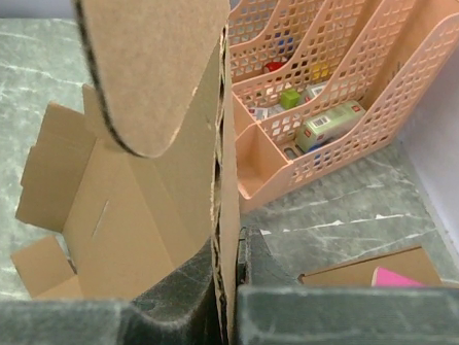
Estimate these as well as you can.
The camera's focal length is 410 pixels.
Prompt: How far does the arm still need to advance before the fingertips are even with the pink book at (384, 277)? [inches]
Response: Something like 5in.

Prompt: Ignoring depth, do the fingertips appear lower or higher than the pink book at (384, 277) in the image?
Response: The fingertips are higher in the image.

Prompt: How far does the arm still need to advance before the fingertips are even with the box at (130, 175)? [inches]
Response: Something like 6in.

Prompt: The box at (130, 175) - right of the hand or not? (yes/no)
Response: No

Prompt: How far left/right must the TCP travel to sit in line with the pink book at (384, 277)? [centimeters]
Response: I'd say 15cm right.

